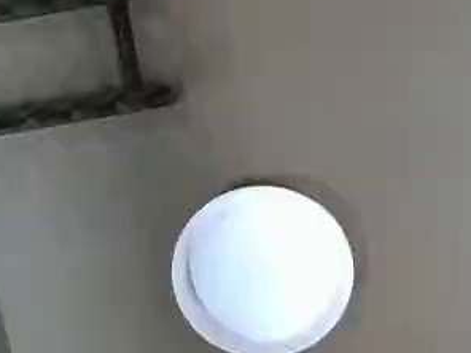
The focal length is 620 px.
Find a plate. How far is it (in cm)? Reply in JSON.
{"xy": [263, 267], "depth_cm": 64.5}
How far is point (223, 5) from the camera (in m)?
0.599
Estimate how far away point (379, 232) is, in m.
0.644
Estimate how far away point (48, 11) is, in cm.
58.1
